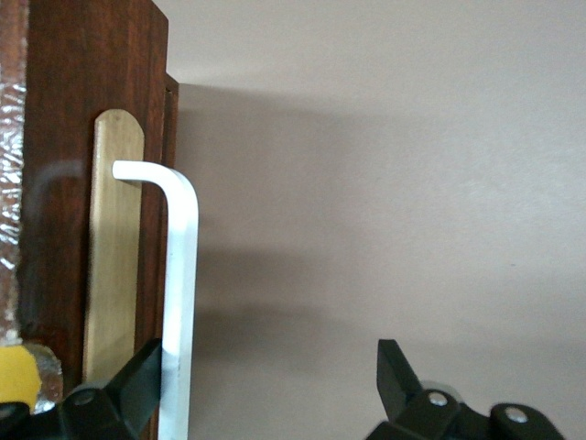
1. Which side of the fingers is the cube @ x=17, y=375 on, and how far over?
Left by 8.7 cm
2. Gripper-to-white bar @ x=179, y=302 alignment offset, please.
Left by 3.5 cm, up by 3.4 cm
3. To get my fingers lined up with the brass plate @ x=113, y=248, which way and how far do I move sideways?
Left by 6.5 cm
